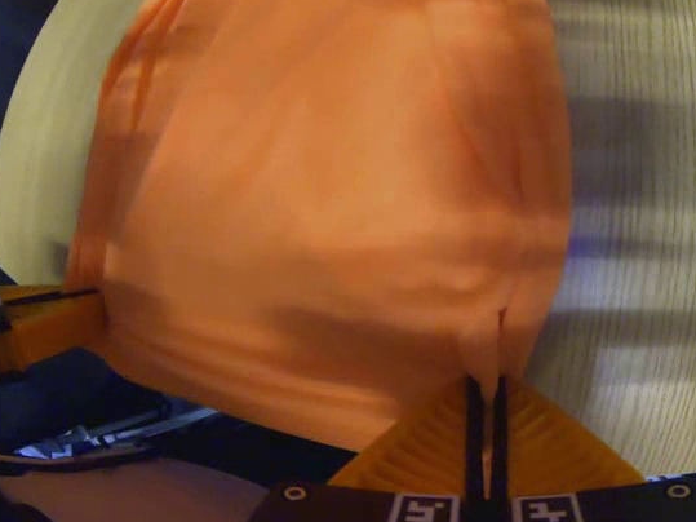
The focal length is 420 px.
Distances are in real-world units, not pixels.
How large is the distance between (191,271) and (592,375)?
17.3cm

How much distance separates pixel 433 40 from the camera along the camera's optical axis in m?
0.131

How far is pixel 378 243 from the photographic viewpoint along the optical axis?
0.143 meters

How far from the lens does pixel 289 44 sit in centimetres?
15.9

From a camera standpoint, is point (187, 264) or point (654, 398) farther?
point (187, 264)

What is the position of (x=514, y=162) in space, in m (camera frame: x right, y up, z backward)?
(0.053, 0.036, -0.121)

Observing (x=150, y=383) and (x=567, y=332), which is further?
(x=150, y=383)

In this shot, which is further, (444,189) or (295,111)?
(295,111)

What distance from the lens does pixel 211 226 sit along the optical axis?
0.178 metres

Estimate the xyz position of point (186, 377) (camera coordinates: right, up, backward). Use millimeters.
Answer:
(-87, -68, -196)

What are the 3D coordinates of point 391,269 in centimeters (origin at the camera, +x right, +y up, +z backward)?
(1.5, -0.3, -14.1)

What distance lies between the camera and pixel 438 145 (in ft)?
0.436

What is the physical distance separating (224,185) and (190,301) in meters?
0.063

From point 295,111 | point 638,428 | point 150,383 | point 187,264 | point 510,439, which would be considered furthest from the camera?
point 150,383

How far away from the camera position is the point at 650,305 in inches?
4.40

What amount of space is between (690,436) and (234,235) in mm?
205

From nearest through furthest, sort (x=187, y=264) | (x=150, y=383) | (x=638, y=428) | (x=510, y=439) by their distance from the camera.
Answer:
(x=510, y=439) → (x=638, y=428) → (x=187, y=264) → (x=150, y=383)

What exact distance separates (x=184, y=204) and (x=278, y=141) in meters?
0.060

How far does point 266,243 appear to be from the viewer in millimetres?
165

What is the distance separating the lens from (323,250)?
15.3 centimetres

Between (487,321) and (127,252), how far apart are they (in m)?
0.187

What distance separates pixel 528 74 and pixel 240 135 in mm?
120

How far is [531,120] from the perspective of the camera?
118 millimetres
